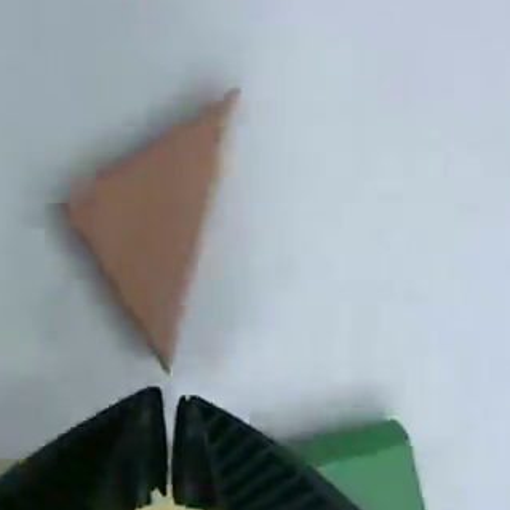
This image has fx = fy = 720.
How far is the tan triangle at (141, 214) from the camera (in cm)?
12.5
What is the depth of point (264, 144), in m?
0.125
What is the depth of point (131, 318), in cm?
13.1
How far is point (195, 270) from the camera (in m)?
0.130
